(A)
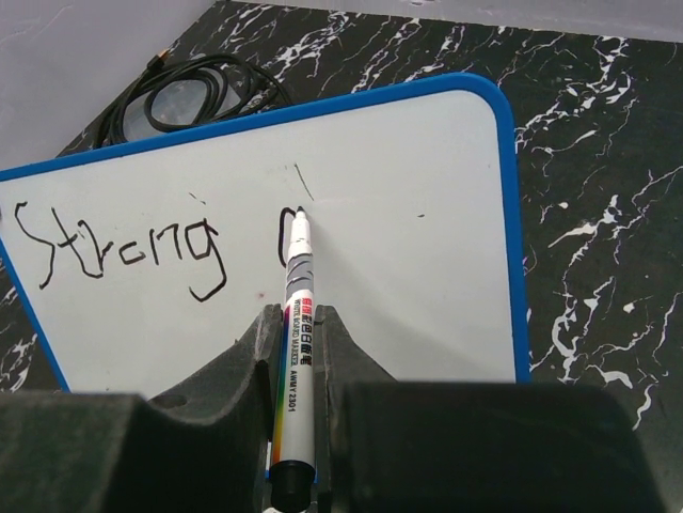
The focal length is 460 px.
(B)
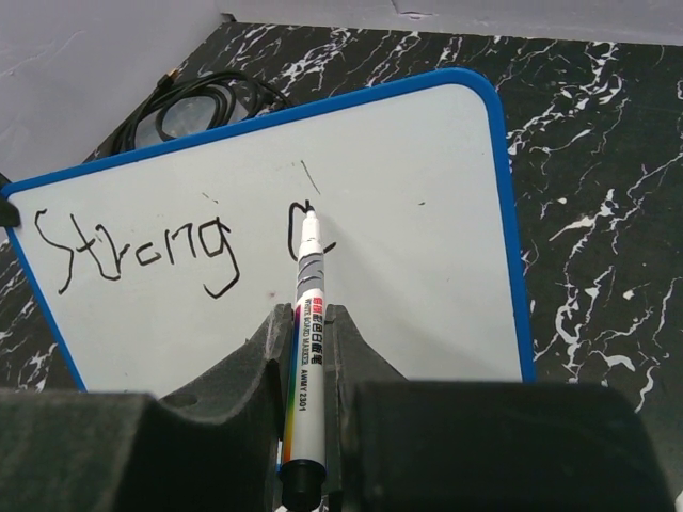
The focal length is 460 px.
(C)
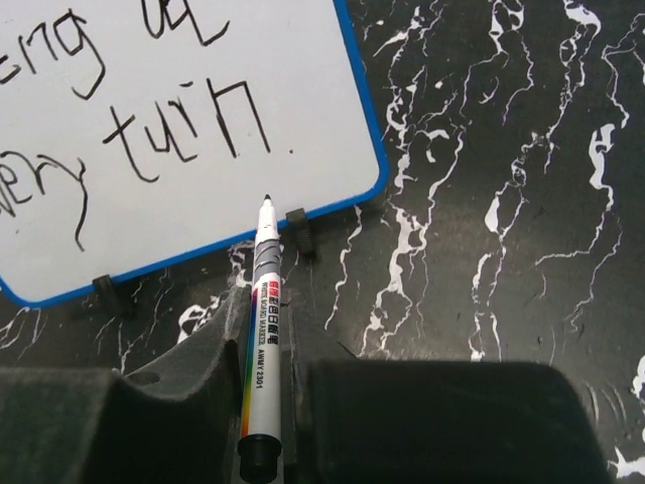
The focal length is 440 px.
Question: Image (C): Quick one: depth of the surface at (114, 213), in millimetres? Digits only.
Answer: 289

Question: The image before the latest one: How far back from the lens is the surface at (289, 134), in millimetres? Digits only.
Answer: 211

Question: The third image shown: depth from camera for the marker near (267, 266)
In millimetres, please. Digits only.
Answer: 157

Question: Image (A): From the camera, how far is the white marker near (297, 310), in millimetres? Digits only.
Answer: 140

